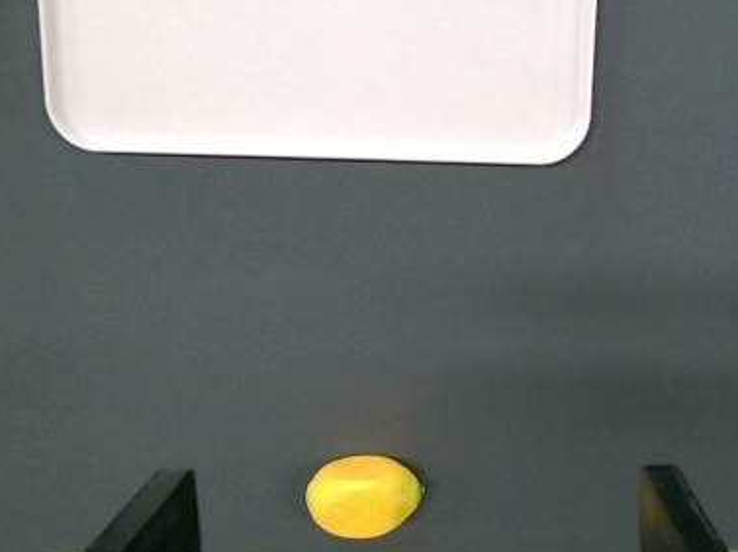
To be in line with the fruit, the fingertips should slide 6.1 centimeters left.
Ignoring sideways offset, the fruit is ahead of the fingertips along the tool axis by 34.9 centimeters.
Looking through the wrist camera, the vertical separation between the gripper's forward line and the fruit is 20.1 centimeters down.
